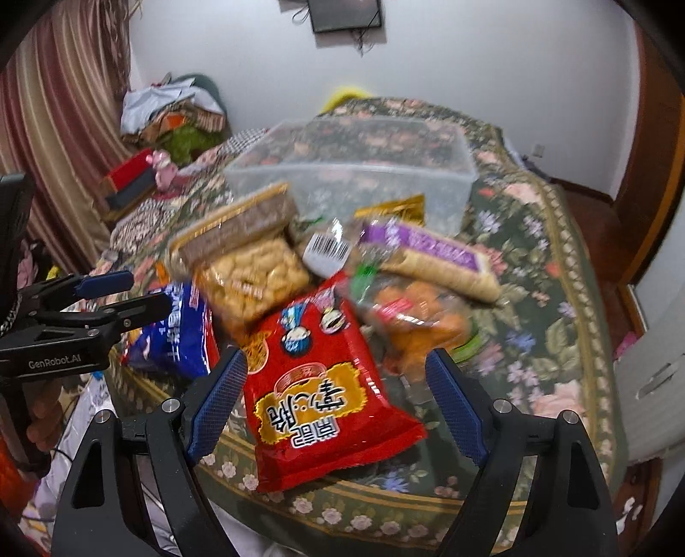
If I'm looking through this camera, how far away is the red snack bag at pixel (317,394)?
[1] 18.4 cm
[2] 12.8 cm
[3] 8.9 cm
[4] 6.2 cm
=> 2
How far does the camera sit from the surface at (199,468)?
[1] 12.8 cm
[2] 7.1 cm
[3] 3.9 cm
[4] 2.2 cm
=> 1
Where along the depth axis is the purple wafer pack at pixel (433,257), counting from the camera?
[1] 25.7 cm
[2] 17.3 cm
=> 2
